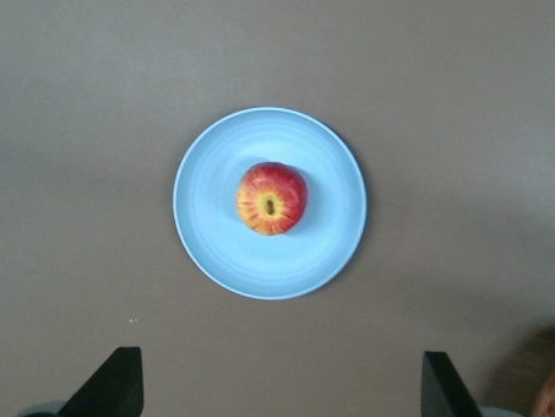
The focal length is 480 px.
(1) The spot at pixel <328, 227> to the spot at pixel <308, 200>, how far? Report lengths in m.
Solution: 0.036 metres
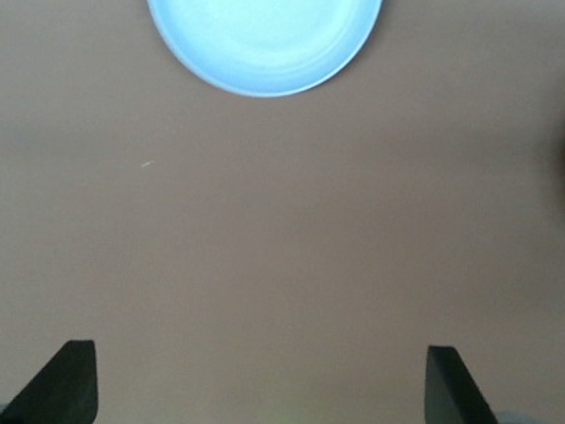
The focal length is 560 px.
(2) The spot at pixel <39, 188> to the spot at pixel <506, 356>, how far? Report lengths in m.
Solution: 0.526 metres
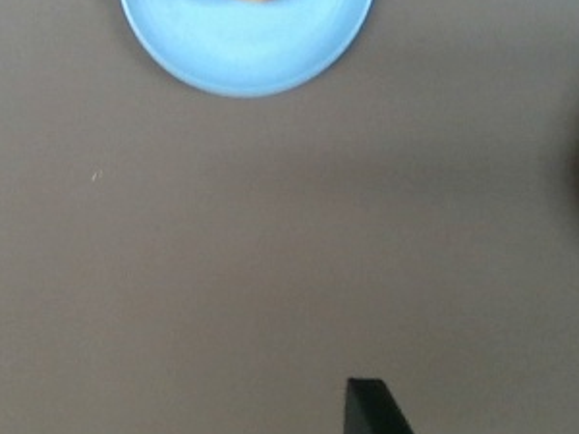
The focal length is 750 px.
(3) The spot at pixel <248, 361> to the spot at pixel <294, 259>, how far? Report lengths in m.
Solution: 0.106 metres
